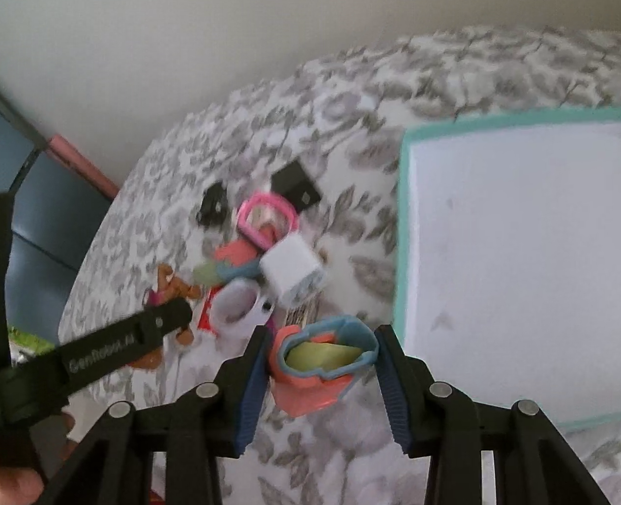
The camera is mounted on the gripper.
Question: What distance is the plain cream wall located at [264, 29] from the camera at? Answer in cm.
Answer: 49.2 centimeters

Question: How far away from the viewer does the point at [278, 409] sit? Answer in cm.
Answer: 21.2 centimeters

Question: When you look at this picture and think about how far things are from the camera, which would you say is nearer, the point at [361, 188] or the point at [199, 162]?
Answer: the point at [361, 188]

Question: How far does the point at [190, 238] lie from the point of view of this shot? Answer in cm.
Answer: 39.1 centimeters

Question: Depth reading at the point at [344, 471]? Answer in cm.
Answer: 16.4 centimeters

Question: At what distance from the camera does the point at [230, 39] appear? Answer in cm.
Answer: 52.8 centimeters

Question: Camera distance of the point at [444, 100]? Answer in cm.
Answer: 27.9 centimeters

